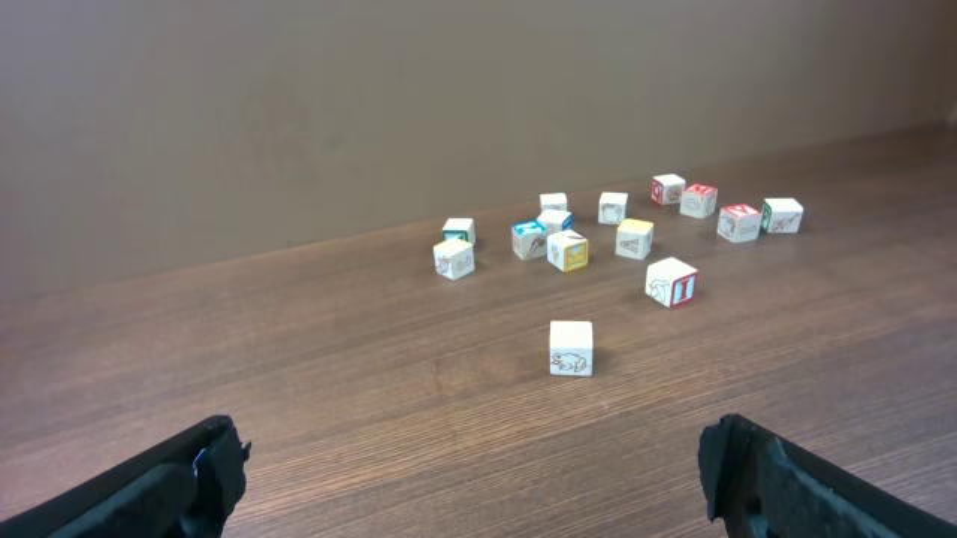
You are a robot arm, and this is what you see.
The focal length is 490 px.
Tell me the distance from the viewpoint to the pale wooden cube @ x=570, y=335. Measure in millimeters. Depth: 358 millimeters.
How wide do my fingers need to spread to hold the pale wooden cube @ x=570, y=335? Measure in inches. Maybe 1.2 inches.
